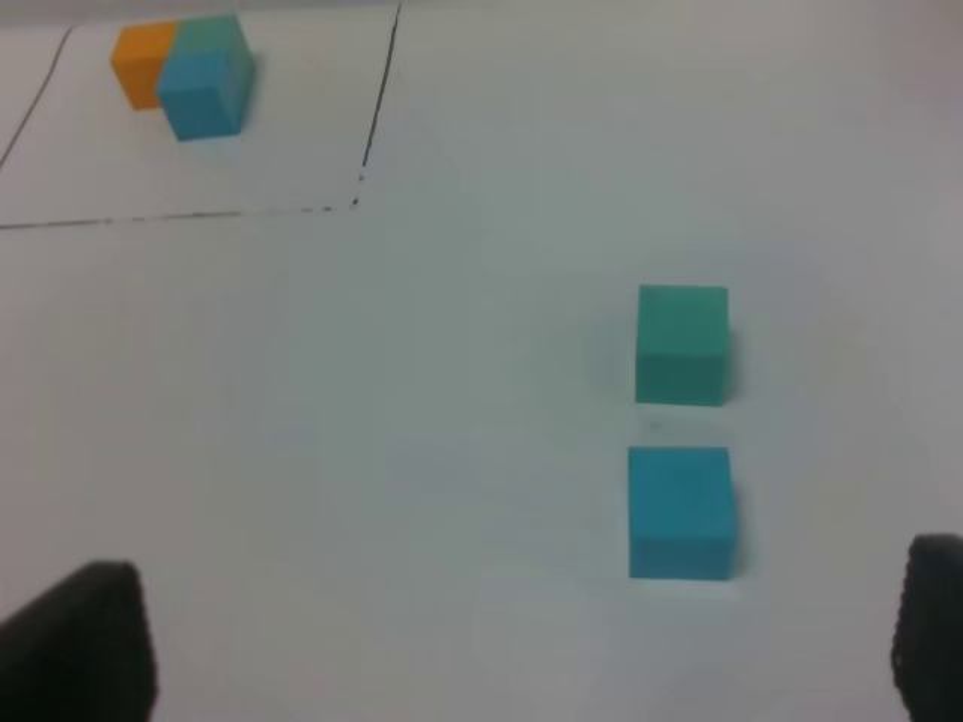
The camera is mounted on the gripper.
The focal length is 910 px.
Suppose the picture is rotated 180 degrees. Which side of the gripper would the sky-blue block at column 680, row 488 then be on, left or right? Left.
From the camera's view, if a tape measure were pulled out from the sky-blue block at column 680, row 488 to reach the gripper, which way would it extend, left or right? Left.
